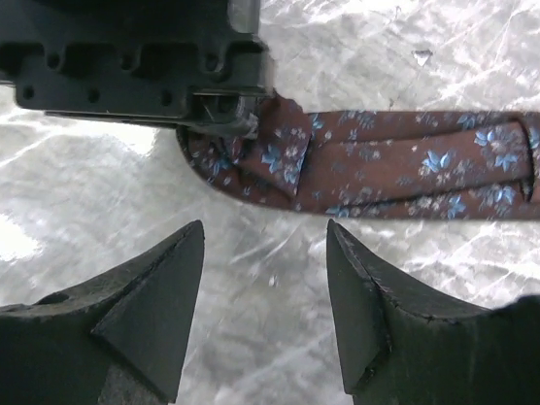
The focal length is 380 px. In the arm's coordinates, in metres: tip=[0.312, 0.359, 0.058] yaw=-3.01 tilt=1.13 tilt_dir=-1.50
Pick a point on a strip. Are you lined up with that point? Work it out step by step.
Strip: at (492, 166)
Going straight down, the gripper lands at: (256, 243)
Gap right in the image ≈ 0.125 m
Gap up in the image ≈ 0.041 m
Image right, in the arm's axes = (cos(yaw), sin(yaw)) = (cos(-3.01), sin(-3.01)) = (-0.991, -0.131)
Image up, in the arm's axes = (-sin(yaw), cos(yaw)) = (0.131, -0.991)
Move = gap right * image right + gap up * image up = 0.125 * (-0.991, -0.131) + 0.041 * (0.131, -0.991) = (-0.119, -0.057) m
Target = tip + move = (0.312, 0.359) + (-0.119, -0.057) = (0.193, 0.302) m
Length of the move = sqrt((-0.119)^2 + (-0.057)^2) = 0.132 m
Lined up (within 0.02 m)? 0.132 >= 0.02, so no
